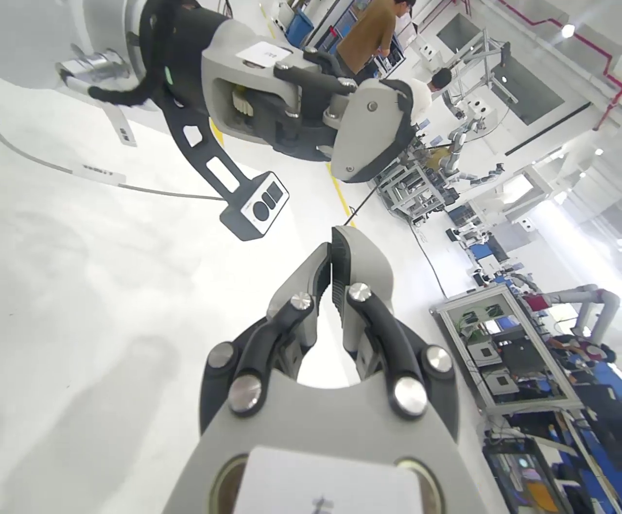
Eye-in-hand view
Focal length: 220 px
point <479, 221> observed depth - 564 cm
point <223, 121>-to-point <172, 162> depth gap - 25 cm
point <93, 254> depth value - 25 cm
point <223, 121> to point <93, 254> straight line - 25 cm
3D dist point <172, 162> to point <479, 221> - 673 cm
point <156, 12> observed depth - 11 cm
